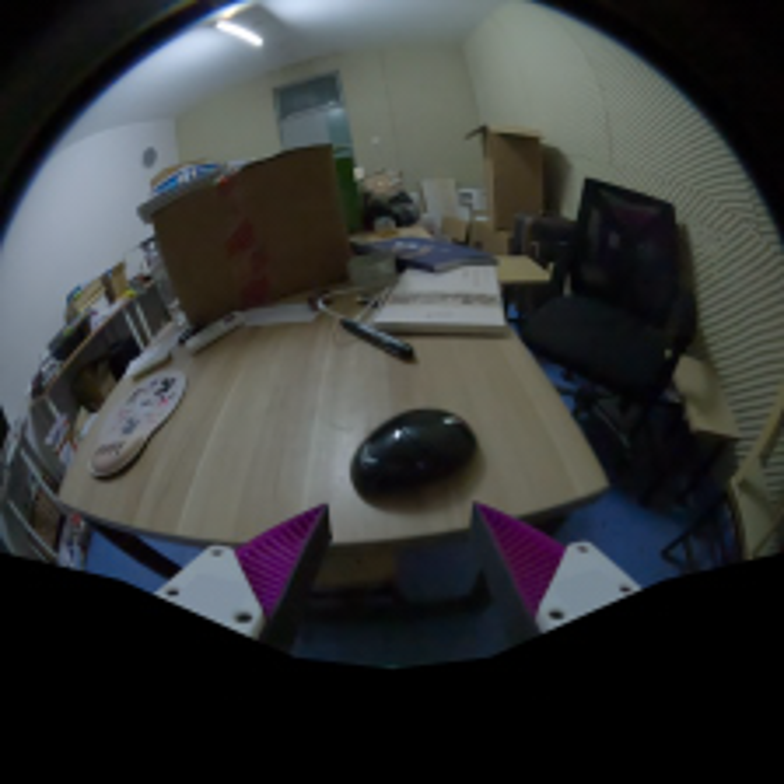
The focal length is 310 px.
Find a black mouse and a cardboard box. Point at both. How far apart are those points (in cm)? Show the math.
Black mouse: pixel (411, 449), depth ≈ 22.1 cm
Cardboard box: pixel (264, 232), depth ≈ 51.5 cm
Gap in the image plane ≈ 45.1 cm
Depth gap = 51.5 − 22.1 = 29.4 cm
Distance = √(gap in the image plane² + depth gap²) = √(45.1² + 29.4²) = 53.8 cm
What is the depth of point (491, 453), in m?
0.243
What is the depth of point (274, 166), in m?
0.432
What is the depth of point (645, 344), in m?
0.733
